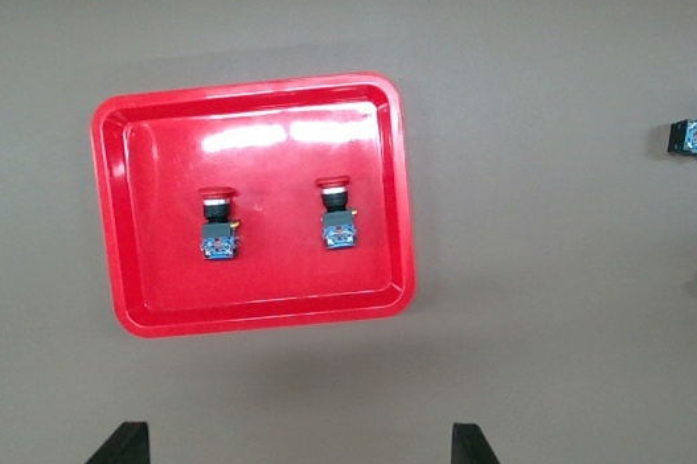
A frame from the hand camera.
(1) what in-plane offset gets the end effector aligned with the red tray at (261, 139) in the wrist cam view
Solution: Left 72 mm, then up 139 mm
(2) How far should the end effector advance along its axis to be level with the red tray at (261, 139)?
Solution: About 419 mm
